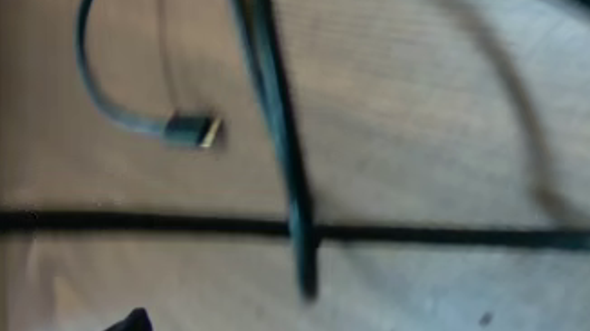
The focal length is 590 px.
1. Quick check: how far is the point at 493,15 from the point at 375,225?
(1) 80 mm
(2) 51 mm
1
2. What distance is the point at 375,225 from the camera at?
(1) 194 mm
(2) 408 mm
1
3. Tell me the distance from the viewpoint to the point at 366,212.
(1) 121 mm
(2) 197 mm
2
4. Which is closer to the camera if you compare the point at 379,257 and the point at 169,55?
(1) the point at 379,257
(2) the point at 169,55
1
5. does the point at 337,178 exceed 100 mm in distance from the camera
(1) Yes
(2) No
1
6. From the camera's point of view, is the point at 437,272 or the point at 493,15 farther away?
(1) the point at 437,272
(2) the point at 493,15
1
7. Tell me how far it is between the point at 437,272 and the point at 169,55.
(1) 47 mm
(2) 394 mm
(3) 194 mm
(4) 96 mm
3
